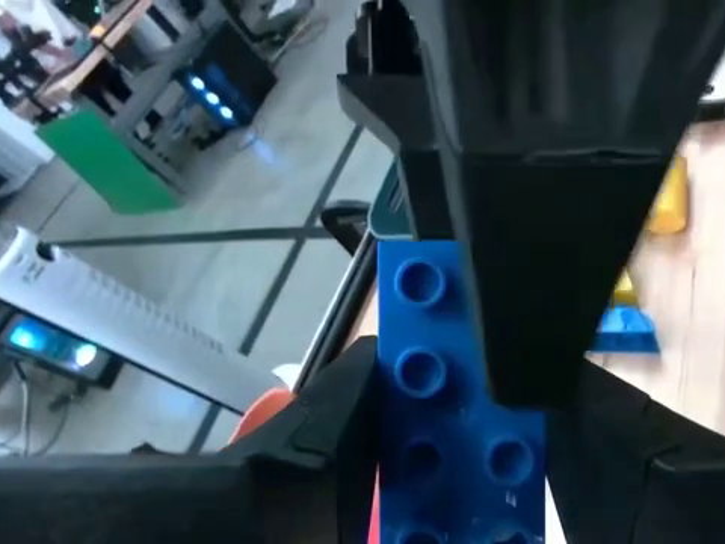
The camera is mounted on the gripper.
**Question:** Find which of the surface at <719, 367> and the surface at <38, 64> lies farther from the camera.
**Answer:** The surface at <38, 64>

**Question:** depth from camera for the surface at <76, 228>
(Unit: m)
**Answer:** Approximately 4.31m

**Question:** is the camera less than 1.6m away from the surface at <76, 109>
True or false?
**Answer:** False

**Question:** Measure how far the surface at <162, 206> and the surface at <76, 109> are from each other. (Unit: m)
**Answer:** Approximately 0.73m

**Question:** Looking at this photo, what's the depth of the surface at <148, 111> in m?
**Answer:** Approximately 3.20m

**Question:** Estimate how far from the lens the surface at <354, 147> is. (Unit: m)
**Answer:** Approximately 2.50m

